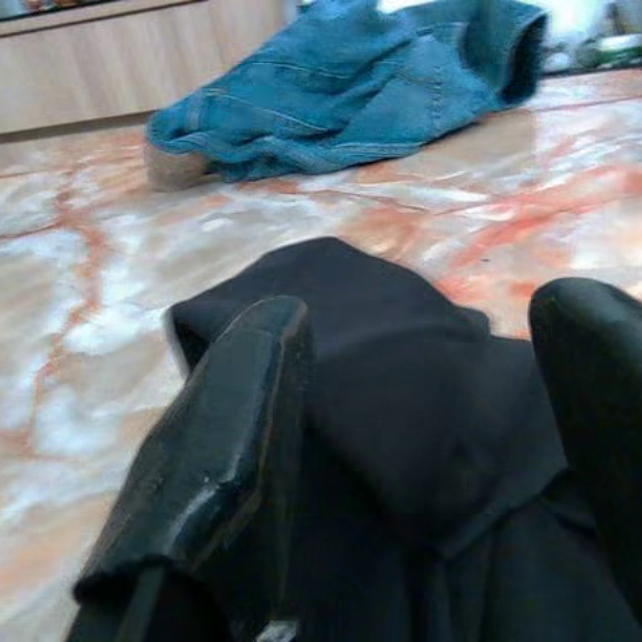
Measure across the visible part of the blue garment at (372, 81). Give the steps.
Real size ≈ 37.8 cm
Endpoints: (183, 99), (540, 66)
Size in pixels = √((540 − 183)² + (99 − 66)²) = 359 px
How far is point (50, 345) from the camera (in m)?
0.307
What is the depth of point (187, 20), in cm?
83.1
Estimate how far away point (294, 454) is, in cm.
7.3
